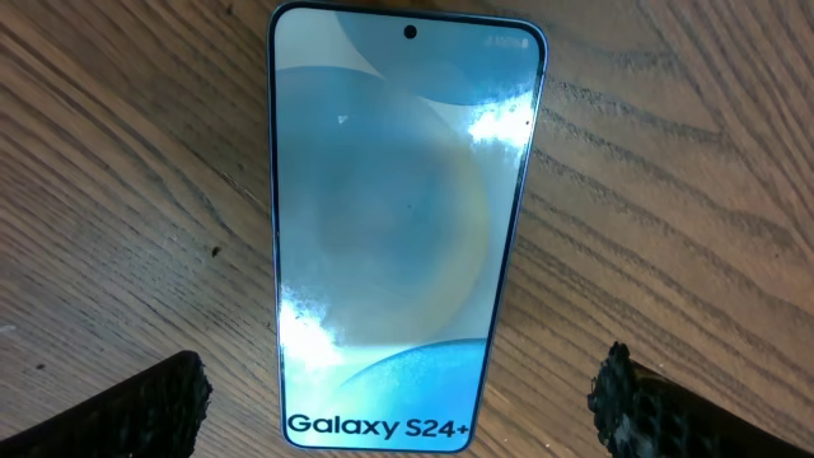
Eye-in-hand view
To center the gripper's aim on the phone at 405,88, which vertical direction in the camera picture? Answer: up
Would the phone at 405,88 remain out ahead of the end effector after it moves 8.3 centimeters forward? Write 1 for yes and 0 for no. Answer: 0
